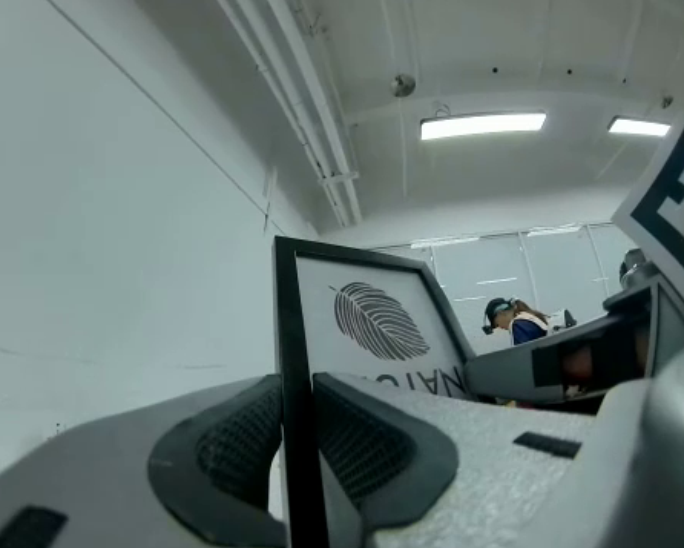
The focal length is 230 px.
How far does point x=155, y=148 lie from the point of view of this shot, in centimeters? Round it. 70cm.
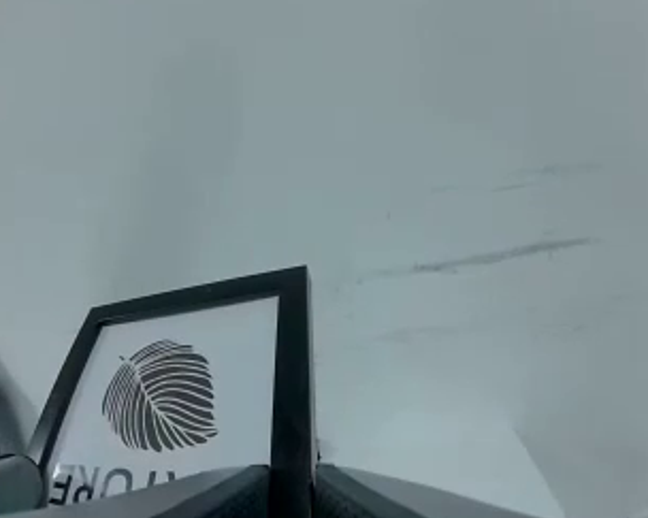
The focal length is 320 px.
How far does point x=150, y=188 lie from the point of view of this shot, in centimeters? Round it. 54cm.
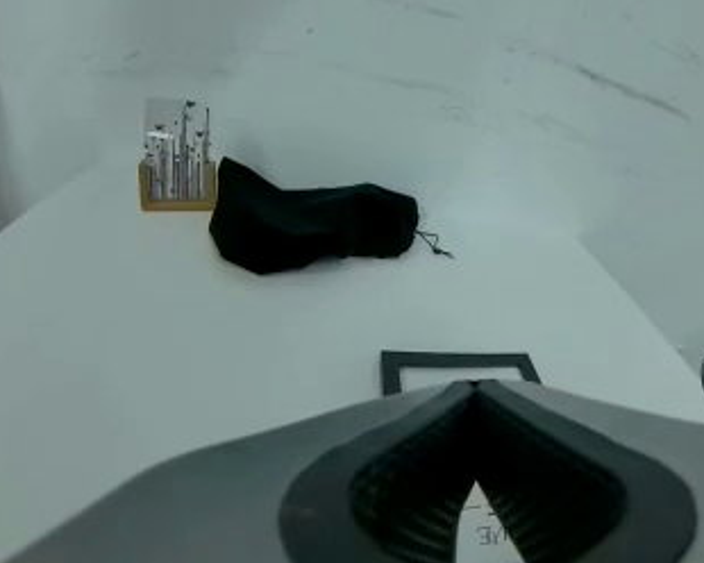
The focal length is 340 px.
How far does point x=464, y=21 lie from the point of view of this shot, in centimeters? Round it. 38cm.
